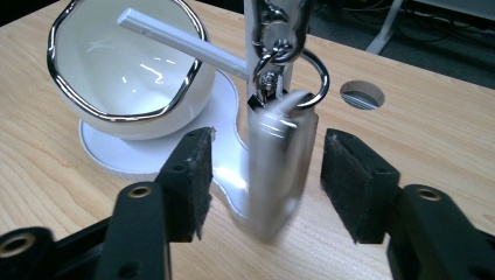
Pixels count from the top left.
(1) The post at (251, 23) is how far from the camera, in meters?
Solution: 0.086
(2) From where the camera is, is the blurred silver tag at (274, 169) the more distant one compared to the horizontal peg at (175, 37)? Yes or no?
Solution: Yes.
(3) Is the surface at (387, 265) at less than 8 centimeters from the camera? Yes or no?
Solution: No.
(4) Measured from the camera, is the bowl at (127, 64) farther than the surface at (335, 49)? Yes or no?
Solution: No.
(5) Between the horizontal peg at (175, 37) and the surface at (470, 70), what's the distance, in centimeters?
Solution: 167.7
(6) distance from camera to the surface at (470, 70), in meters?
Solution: 1.270
